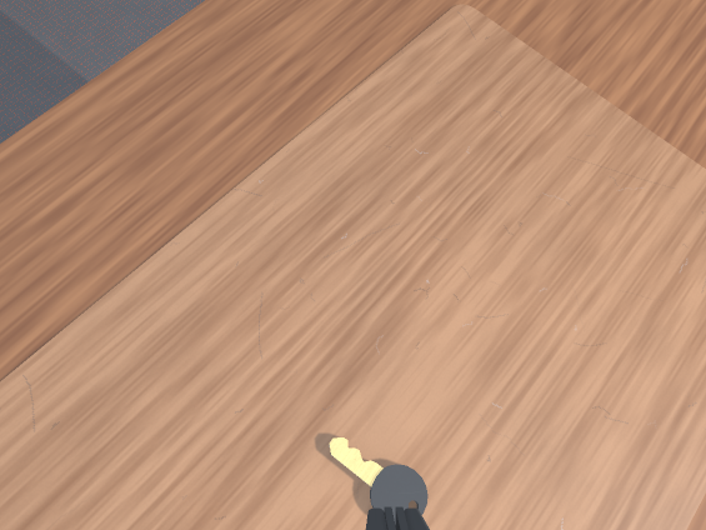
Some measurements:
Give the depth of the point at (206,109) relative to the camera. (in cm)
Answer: About 25.0 centimetres from the camera.
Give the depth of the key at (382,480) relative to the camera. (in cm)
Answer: About 18.9 centimetres from the camera.
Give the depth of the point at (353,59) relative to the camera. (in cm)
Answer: About 27.4 centimetres from the camera.
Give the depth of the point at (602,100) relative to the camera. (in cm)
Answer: About 28.2 centimetres from the camera.
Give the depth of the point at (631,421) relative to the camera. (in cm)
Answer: About 21.3 centimetres from the camera.
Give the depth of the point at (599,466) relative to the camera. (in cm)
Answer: About 20.5 centimetres from the camera.
